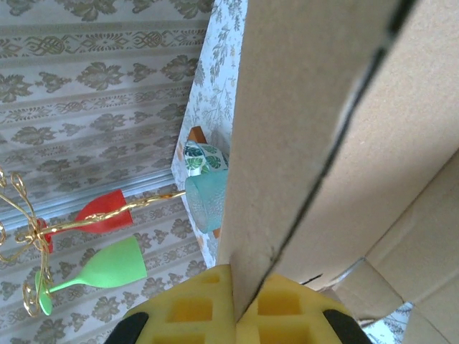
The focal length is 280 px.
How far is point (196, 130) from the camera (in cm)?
55.4
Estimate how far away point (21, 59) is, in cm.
37.1
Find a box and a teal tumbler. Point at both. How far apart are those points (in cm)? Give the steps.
Box: pixel (413, 201), depth ~ 22.4 cm
Teal tumbler: pixel (204, 189), depth ~ 34.4 cm
Gap in the image plane ~ 17.9 cm
Depth gap = 34.4 - 22.4 = 12.0 cm
Total distance = sqrt(gap in the image plane**2 + depth gap**2) = sqrt(17.9**2 + 12.0**2) = 21.6 cm
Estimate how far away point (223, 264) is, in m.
0.09
